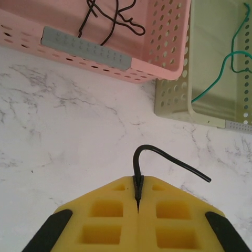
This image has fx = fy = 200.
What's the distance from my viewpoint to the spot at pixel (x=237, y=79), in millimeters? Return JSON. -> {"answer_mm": 392}
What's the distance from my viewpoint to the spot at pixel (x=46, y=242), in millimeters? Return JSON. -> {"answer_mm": 53}
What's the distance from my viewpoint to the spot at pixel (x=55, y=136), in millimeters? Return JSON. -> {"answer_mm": 242}
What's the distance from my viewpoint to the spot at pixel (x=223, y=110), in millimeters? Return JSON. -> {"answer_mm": 374}
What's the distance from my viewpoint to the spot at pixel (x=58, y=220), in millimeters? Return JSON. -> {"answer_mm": 61}
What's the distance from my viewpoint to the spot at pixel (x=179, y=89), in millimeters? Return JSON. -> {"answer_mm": 247}
